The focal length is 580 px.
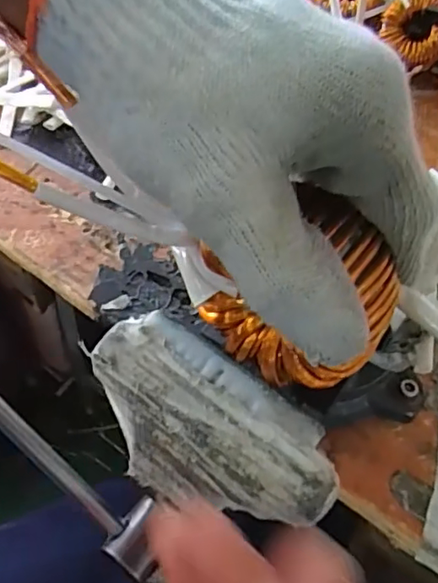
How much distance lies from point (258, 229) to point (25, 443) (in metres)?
0.151

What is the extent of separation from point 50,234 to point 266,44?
30.5cm

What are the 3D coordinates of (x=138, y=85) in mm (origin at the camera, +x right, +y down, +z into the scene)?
(-23, -58, 161)

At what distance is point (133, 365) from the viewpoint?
0.230m

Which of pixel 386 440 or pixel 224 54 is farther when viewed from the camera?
pixel 386 440

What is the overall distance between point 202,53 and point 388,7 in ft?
1.622

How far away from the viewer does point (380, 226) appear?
7.76 inches

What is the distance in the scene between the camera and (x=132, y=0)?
0.158 m

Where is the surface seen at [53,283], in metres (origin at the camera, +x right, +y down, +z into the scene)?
(-0.117, -0.005, 0.406)

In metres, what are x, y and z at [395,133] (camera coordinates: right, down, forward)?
(0.051, -0.046, 0.168)

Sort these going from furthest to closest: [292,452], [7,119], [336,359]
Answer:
[7,119] → [292,452] → [336,359]

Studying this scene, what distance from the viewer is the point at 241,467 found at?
0.697 ft

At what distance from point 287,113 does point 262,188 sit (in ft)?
0.073

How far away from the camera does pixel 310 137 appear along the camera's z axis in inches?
6.64

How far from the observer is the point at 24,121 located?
48.7cm

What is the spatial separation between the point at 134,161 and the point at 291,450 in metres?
0.116

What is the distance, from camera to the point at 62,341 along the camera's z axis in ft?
3.608

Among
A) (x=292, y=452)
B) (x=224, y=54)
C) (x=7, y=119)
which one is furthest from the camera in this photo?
(x=7, y=119)

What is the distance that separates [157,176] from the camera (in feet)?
0.546

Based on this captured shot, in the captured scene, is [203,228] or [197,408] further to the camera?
[197,408]

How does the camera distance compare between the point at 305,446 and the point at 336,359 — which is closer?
the point at 336,359

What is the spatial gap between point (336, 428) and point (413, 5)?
16.62 inches

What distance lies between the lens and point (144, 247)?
42.4 centimetres
